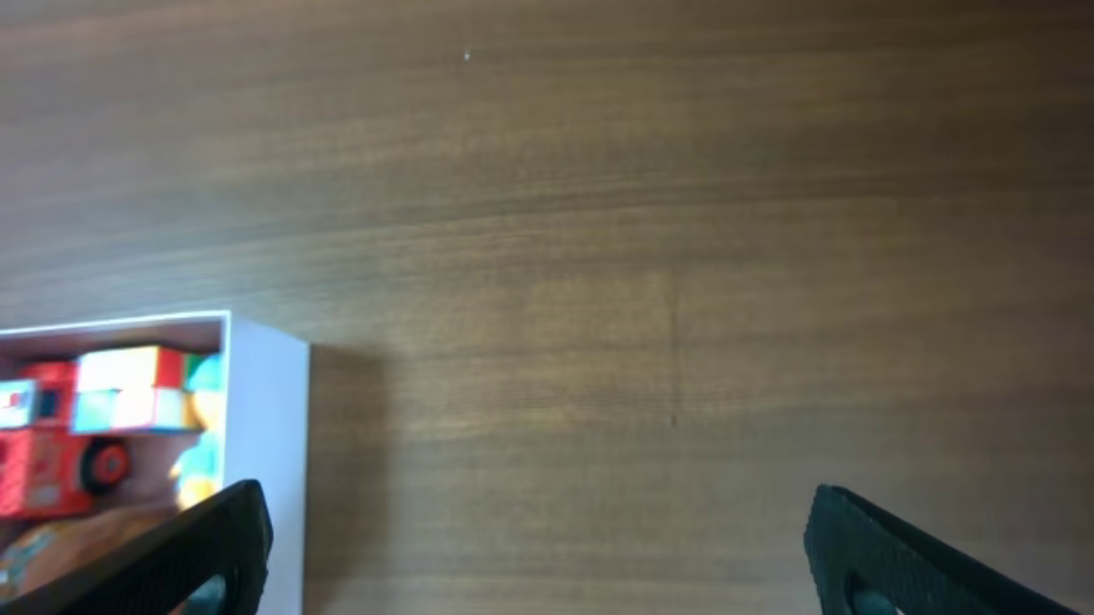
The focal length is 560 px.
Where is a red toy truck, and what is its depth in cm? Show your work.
Location: (62, 468)
Edge pixels: (64, 363), (64, 515)
Apparent size = 515 - 363 = 152 px
Physical size ≈ 9.1 cm
Distance from the camera = focal length * physical size / apparent size = 560 * 9.1 / 152 = 33.5 cm
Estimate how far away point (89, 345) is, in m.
0.334
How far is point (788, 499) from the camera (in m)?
0.333
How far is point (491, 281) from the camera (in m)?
0.384
